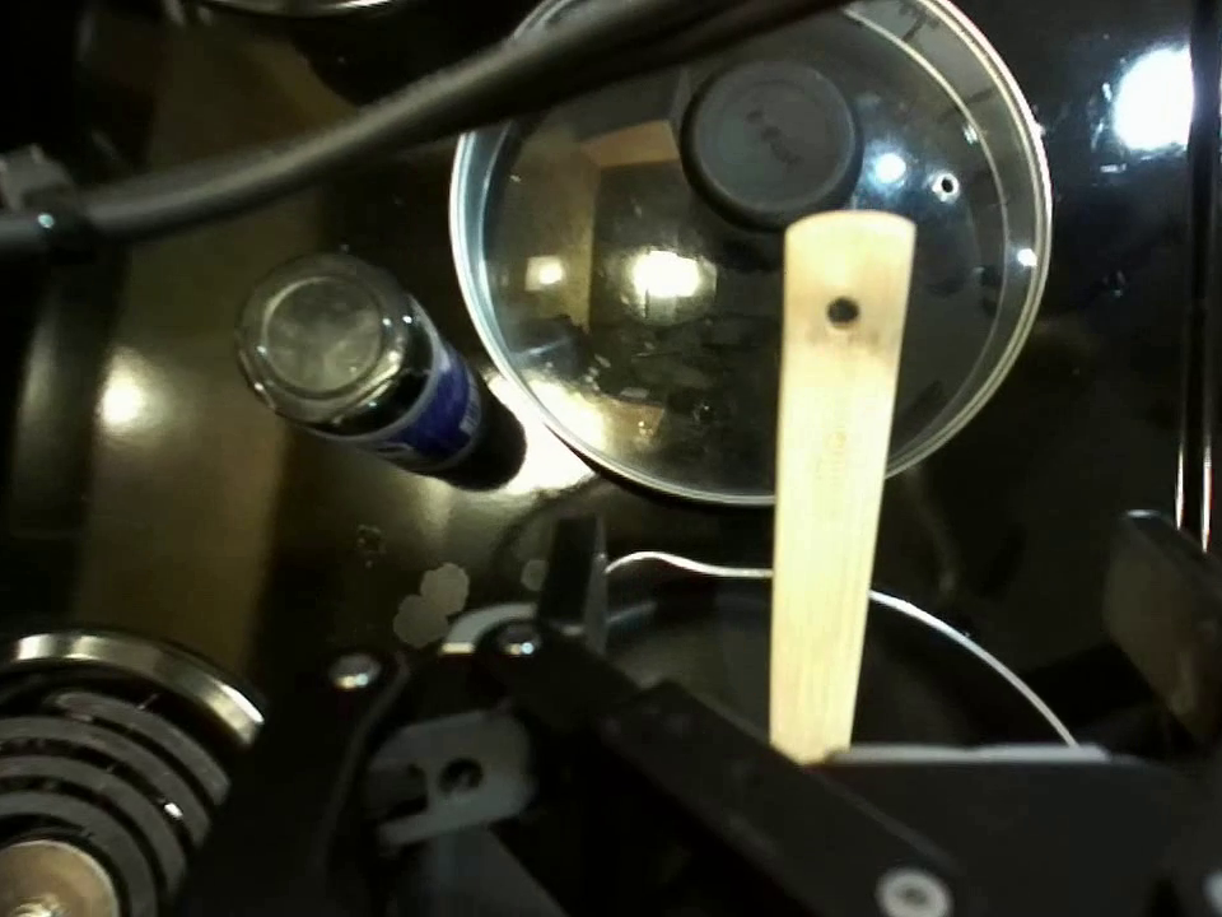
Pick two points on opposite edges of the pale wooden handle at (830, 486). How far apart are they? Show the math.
True size: about 2.4 cm
Edges: (776, 482), (881, 491)
Size in the image = sqrt((881 - 776)^2 + (491 - 482)^2) = 105 px
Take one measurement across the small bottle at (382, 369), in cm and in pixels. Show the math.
True size: about 4.1 cm
Edges: (351, 445), (413, 299)
Size in the image = sqrt((413 - 351)^2 + (445 - 299)^2) = 159 px
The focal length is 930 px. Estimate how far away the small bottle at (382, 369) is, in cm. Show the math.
Distance from the camera = focal length * true size / size in the image = 930 * 4.1 / 159 = 24.0 cm
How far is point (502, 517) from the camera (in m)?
0.340
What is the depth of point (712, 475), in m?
0.336
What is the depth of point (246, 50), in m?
0.358
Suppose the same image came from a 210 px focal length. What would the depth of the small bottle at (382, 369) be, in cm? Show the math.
Distance from the camera = focal length * true size / size in the image = 210 * 4.1 / 159 = 5.4 cm
